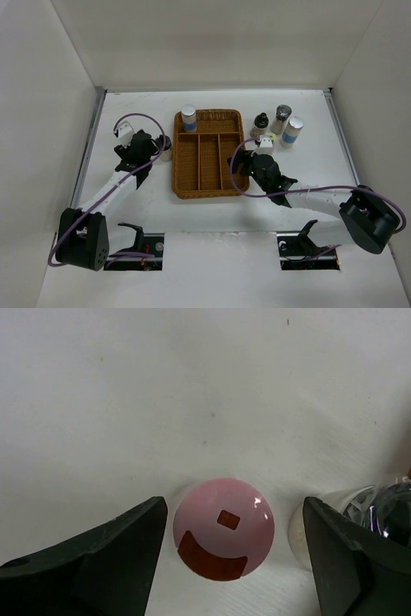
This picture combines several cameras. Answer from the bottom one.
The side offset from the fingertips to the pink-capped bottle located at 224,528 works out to 0.4 centimetres left.
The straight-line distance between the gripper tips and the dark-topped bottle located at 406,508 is 8.6 centimetres.
